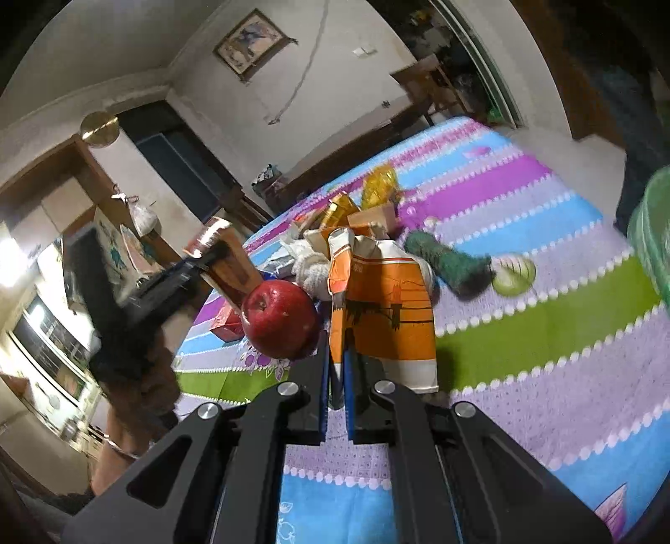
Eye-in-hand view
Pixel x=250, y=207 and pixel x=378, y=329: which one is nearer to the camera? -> Pixel x=378, y=329
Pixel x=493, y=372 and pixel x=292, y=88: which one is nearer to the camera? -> Pixel x=493, y=372
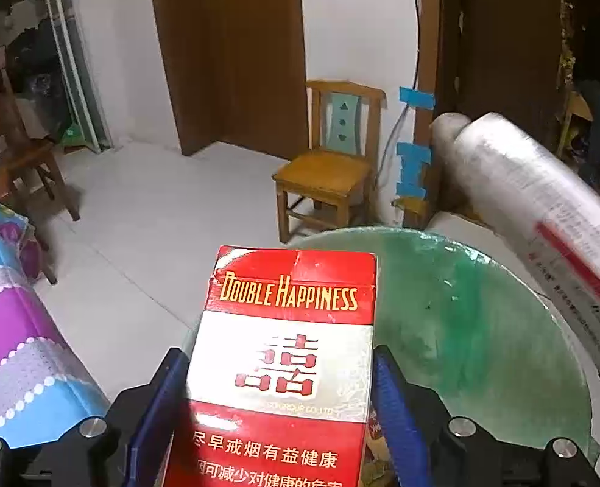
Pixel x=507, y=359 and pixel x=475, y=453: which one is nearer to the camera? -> Pixel x=475, y=453
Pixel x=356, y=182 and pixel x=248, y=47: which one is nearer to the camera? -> Pixel x=356, y=182
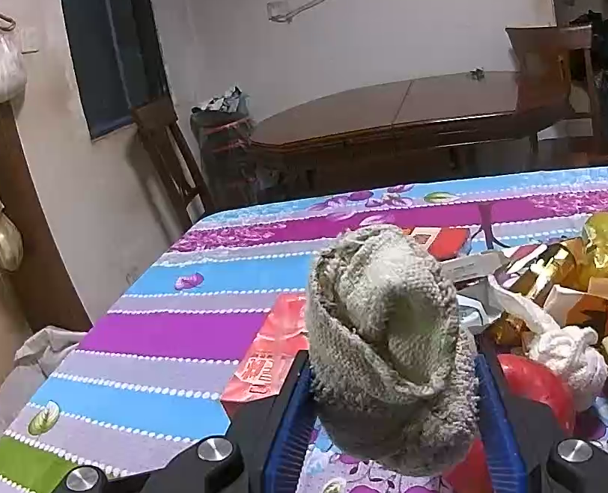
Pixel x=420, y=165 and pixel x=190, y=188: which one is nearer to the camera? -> Pixel x=420, y=165
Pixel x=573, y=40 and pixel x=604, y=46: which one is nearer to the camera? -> Pixel x=573, y=40
